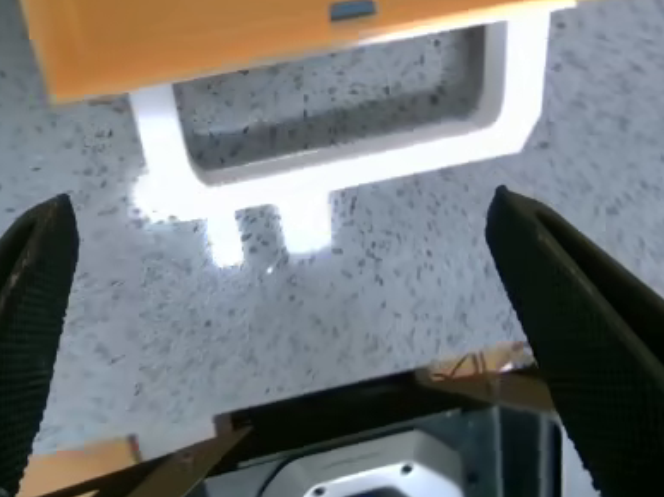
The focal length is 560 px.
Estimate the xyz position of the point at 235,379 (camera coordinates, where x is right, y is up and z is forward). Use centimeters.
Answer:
(-4.8, -6.6, 27.4)

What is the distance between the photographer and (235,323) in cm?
26.1

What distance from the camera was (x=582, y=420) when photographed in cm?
9.6

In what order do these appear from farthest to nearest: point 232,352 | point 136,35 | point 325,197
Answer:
point 232,352 > point 325,197 > point 136,35

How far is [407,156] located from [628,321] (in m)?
0.132

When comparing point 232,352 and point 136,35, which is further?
point 232,352

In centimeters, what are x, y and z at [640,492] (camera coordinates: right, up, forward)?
(4.1, -3.3, 8.3)

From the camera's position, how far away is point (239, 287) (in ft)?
0.830

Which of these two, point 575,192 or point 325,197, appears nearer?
point 325,197

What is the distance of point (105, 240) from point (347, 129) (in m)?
0.113

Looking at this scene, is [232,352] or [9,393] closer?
[9,393]

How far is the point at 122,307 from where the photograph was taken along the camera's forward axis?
24.0 cm

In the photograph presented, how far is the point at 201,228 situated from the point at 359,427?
208 mm

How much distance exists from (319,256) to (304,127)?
0.061m

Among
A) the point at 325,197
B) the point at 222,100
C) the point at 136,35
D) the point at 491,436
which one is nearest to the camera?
the point at 136,35

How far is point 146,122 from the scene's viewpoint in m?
0.178

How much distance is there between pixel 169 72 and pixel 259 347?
156 millimetres

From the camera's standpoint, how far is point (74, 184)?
0.211 meters

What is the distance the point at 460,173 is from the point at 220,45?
12.9cm

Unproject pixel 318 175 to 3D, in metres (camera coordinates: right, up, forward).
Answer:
(-0.006, 0.027, 0.208)

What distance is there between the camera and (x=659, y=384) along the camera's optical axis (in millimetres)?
79

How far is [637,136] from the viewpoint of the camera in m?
0.279

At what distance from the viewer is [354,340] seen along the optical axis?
0.284 m
